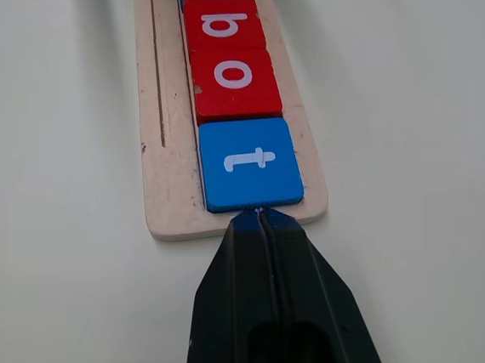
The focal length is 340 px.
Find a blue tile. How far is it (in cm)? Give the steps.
Position in the image: (249, 165)
Edge pixels: (202, 168), (294, 157)
Size in pixels = sqrt((294 - 202)^2 + (168 - 157)^2) = 93 px
Actual size: about 3.3 cm
Distance = focal length * actual size / size in pixels = 340 * 3.3 / 93 = 12.1 cm
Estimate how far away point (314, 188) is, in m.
0.121
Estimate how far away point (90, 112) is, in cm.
13.0
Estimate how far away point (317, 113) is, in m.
0.138
